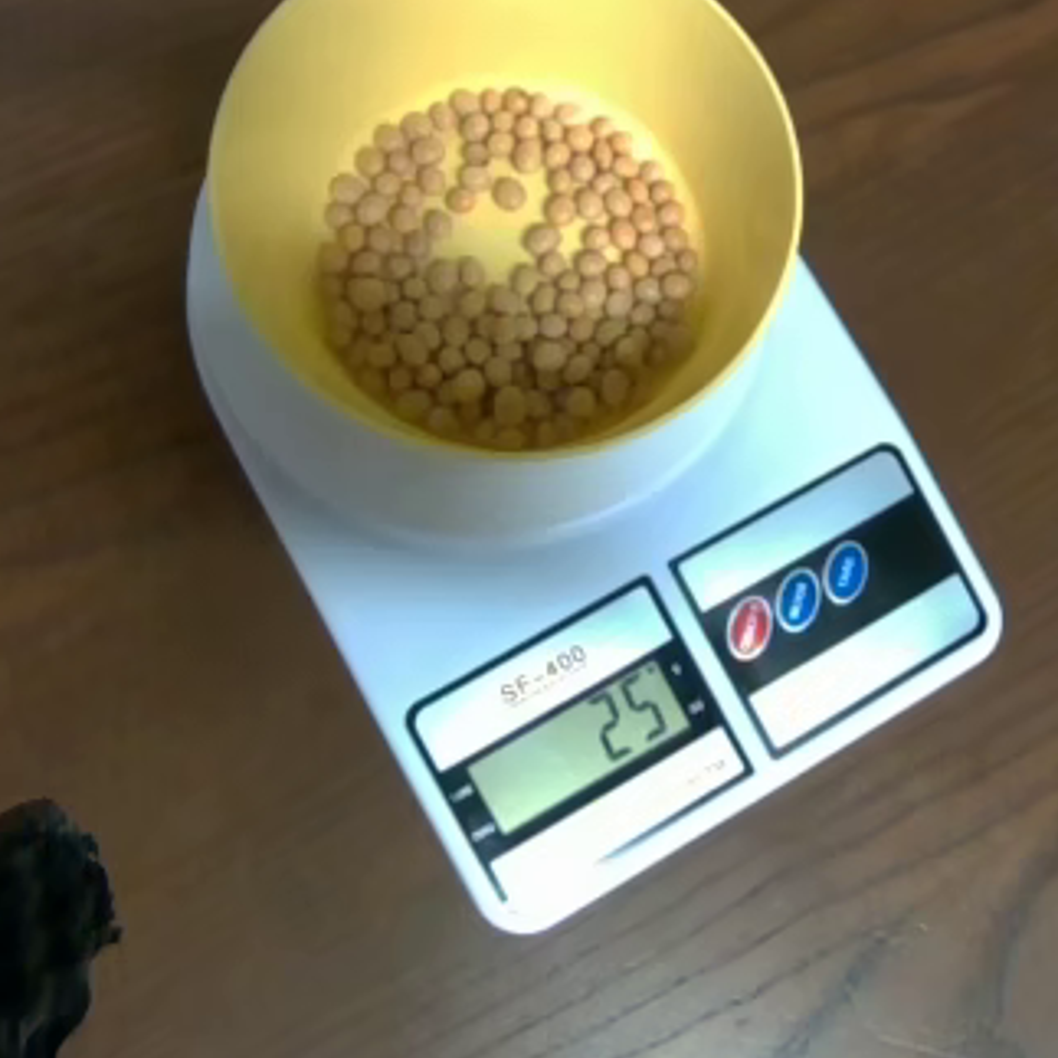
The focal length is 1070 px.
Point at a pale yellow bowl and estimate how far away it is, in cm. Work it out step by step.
Pixel: (473, 1)
Edge pixels: (211, 188), (800, 188)
Apparent size = 800 - 211 = 589 px
Physical size ≈ 11.8 cm
Depth = focal length × physical size / apparent size = 1070 × 11.8 / 589 = 21.4 cm
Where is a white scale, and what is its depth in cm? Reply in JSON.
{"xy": [610, 673], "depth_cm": 25.7}
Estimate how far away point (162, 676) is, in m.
0.266
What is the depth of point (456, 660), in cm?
25.2
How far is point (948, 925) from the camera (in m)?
0.272
